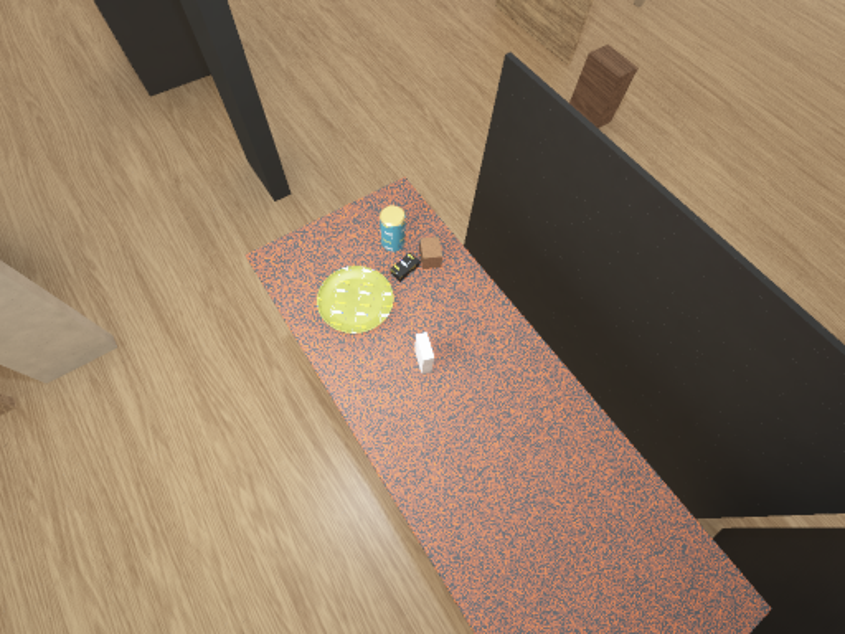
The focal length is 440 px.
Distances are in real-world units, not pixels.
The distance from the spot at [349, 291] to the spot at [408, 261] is 176 mm.
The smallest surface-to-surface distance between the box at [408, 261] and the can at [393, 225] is 32 mm.
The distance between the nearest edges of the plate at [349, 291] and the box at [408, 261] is 24 mm.
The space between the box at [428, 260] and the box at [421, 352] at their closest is 229 mm.
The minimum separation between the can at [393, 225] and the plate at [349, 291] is 77 mm.
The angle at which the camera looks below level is 64°.
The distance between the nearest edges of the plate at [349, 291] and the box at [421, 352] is 107 mm.
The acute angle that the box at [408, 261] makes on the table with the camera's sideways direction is 45°.
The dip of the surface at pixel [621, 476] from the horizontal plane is 0°.
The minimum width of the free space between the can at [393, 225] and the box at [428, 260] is 42 mm.
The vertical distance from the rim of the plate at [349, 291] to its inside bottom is 13 mm.
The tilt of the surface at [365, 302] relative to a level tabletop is 0°.
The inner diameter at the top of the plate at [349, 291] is 189 mm.
